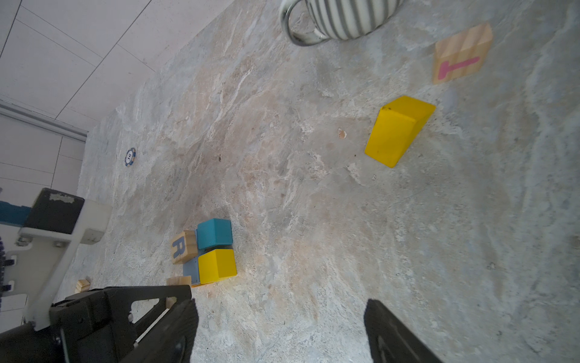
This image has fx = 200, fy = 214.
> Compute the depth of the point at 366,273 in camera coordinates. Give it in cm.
It's about 17.6 cm away.
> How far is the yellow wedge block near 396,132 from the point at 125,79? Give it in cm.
About 63.2 cm.
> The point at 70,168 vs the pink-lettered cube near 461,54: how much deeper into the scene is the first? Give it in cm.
Just about 49.7 cm.
